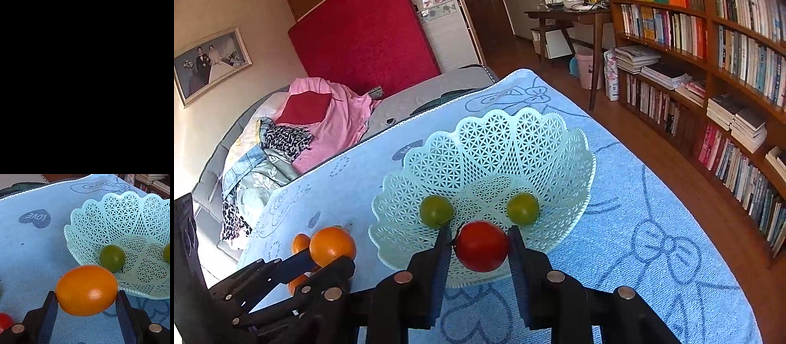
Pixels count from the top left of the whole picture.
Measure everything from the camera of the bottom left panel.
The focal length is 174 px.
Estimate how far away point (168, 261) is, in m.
0.229
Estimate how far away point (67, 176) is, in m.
2.649
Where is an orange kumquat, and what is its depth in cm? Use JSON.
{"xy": [86, 290], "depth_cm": 10.5}
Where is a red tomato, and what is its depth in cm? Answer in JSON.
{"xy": [1, 323], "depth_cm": 15.6}
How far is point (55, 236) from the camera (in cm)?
29.2
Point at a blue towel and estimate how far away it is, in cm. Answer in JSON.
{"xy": [3, 245], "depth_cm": 27.6}
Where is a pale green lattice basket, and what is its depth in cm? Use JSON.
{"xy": [145, 211], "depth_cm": 29.3}
